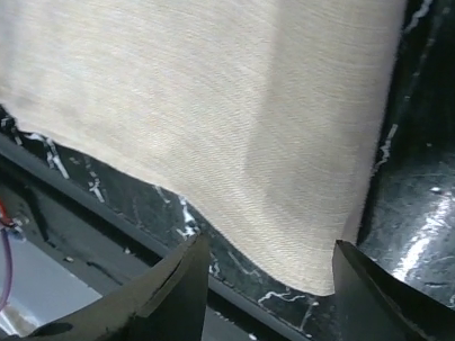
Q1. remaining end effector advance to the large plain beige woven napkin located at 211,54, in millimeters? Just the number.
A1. 60

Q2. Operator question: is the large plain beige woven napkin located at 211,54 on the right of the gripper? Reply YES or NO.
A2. NO

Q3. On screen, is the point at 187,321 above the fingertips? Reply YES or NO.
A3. NO

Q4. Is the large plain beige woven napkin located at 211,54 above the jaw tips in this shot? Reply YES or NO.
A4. YES

